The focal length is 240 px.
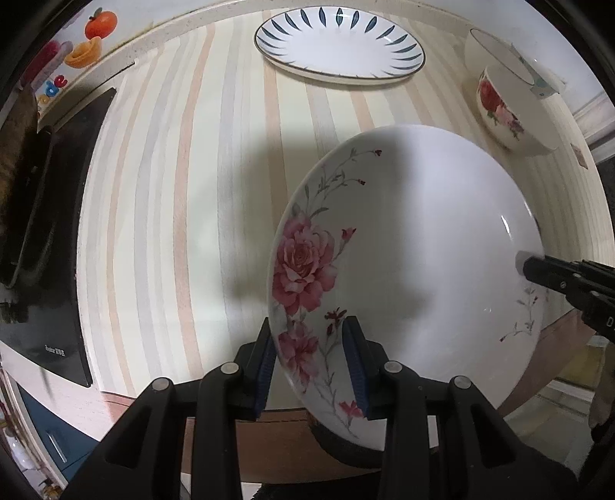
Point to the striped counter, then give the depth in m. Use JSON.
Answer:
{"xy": [185, 215], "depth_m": 0.158}

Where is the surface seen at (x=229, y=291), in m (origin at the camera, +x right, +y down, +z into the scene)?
(-0.054, 0.021, 0.152)

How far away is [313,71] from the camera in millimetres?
161

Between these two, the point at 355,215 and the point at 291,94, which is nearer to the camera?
the point at 355,215

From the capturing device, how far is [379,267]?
0.137m

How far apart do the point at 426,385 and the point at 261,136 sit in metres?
0.188

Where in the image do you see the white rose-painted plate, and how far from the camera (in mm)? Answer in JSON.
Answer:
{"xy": [415, 269], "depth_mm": 142}

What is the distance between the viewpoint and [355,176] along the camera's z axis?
0.119 metres

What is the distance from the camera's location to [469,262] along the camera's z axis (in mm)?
143

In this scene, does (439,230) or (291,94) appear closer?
(439,230)

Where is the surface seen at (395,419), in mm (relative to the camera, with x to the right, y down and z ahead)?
(24, 43, 51)

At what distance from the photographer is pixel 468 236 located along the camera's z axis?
5.59 inches

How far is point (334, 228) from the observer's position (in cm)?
12.0

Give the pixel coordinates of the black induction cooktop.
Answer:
(50, 246)

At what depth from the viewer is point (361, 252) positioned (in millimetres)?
132

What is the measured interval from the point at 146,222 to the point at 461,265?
0.807ft

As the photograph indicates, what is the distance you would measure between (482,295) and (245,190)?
0.193 metres

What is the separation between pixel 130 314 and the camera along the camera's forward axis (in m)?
0.150

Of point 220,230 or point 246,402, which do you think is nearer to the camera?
point 246,402

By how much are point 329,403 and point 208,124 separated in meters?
0.223
